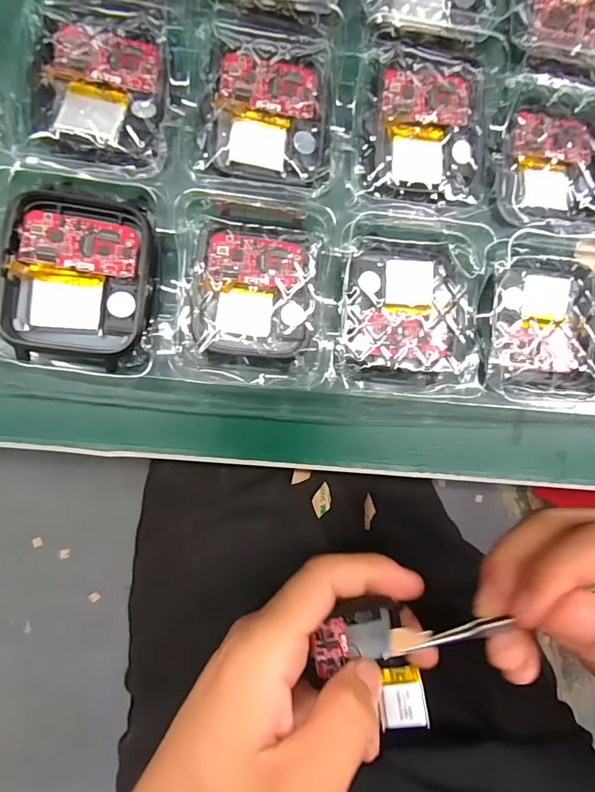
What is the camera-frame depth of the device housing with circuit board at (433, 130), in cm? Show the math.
Edge pixels: (427, 60), (427, 203)
Real span across the line of sight: about 4.6 cm
Apparent span = 203 - 60 = 143 px
Focal length: about 440 px
Depth = focal length * real span / apparent span = 440 * 4.6 / 143 = 14.2 cm
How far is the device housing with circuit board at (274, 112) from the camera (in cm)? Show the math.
Edge pixels: (257, 39), (257, 179)
Real span across the line of sight: about 4.4 cm
Apparent span = 179 - 39 = 140 px
Depth = focal length * real span / apparent span = 440 * 4.4 / 140 = 13.8 cm
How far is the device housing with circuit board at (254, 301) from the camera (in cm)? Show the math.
Edge pixels: (254, 226), (254, 357)
Real span across the line of sight: about 4.0 cm
Apparent span = 357 - 226 = 131 px
Depth = focal length * real span / apparent span = 440 * 4.0 / 131 = 13.4 cm
